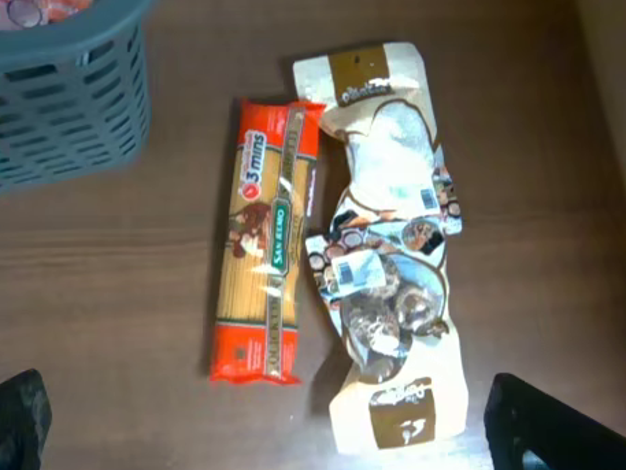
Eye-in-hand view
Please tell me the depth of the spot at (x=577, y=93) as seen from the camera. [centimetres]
Roughly 60.6 cm
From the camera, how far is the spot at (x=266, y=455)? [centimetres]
Roughly 44.1 cm
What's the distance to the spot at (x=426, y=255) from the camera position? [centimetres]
Roughly 49.2 cm
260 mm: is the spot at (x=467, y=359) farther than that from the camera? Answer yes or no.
Yes
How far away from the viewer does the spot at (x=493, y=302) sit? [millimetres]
Roughly 526 mm
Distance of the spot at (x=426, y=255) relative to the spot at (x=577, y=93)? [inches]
Roughly 12.6 in
